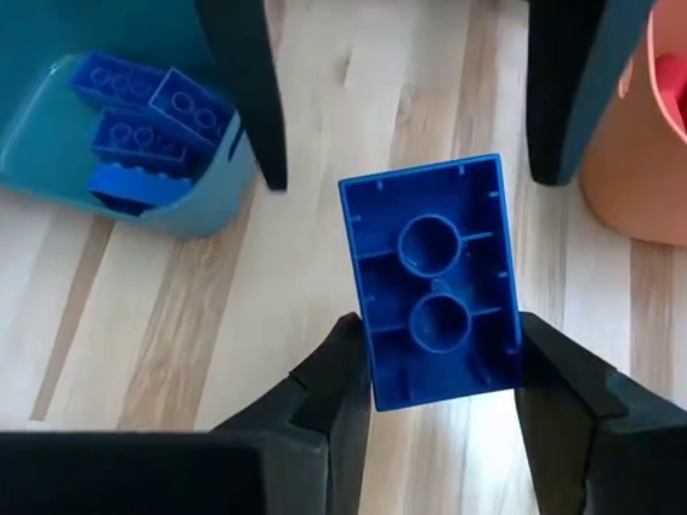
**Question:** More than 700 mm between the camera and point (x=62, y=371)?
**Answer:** No

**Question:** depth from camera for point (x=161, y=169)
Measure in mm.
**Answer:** 316 mm

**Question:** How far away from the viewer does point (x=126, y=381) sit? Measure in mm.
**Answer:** 296 mm

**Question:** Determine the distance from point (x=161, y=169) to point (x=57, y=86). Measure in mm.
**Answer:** 122 mm

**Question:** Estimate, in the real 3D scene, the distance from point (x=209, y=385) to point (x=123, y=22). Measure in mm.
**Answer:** 253 mm

